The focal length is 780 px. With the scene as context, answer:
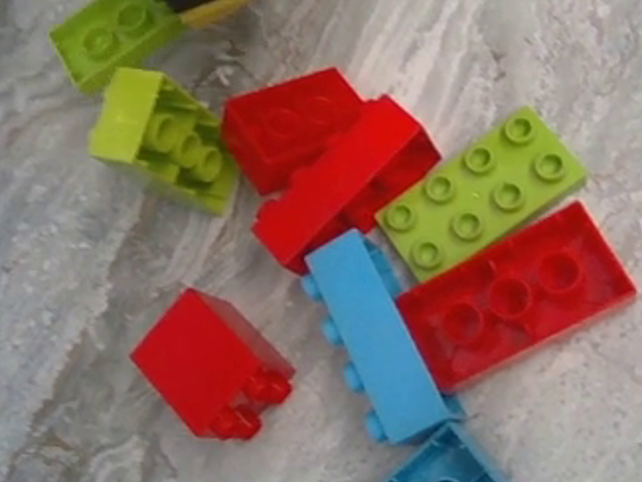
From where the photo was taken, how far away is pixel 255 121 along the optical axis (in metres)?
0.272

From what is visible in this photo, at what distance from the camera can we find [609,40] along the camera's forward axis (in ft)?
0.865

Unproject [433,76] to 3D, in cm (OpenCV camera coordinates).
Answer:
(4.1, -6.1, 28.3)

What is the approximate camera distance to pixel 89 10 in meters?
0.293

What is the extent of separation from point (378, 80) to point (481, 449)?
13.7 cm

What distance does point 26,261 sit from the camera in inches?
12.90

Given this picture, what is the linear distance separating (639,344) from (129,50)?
20.4 centimetres

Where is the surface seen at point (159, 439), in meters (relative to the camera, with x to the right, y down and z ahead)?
(-0.059, 0.072, 0.287)

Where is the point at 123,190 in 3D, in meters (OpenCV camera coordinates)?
(-0.082, -0.021, 0.319)

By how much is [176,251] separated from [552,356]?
0.471ft

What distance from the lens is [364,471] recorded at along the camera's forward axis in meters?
0.259

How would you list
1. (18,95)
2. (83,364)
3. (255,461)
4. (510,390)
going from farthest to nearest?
(18,95)
(83,364)
(255,461)
(510,390)

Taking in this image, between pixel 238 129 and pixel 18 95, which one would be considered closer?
pixel 238 129

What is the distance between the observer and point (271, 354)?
0.268m

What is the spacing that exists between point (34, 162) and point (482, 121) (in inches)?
7.75

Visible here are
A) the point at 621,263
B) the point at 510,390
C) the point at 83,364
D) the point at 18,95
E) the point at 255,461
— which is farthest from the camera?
the point at 18,95

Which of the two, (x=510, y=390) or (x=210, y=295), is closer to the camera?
(x=510, y=390)

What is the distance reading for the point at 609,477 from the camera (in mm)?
234

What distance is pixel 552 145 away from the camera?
252 millimetres

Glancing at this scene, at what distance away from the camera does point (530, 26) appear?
0.274 meters

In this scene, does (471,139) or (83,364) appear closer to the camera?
(471,139)

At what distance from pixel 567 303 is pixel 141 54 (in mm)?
179

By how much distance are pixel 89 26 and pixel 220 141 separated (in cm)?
7.0
